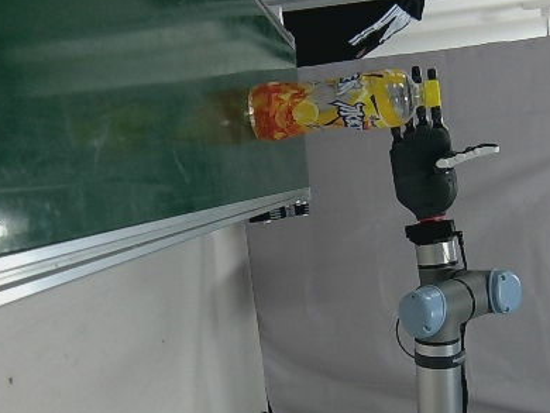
Q: Is the spot at (40, 51) less than 22cm away from where the picture was taken? Write 1 for yes and 0 for no.
A: 0
Q: The spot at (374, 186) vs the bottle @ (330, 106): is the first one farther from the camera? Write 1 for yes and 0 for no.
A: 1
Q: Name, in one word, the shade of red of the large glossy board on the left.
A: Green
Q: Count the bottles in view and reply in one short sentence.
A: There is one bottle in view.
Q: Can you measure the bottle @ (330, 106) to the spot at (164, 72)?
A: 35.3cm.
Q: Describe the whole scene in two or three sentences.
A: A robot arm with a black, human-like hand reaches up beside a drink bottle with a colourful label. A large green panel with a metal edge fills the upper left, and a grey backdrop hangs behind the arm. The bottle appears on its side, with its cap near the hand's fingertips.
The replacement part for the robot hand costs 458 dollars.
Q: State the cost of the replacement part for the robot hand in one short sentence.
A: The replacement part costs 458 dollars.
Q: How far away does the spot at (66, 99) sit from the point where this was shot?
A: 32.1cm.
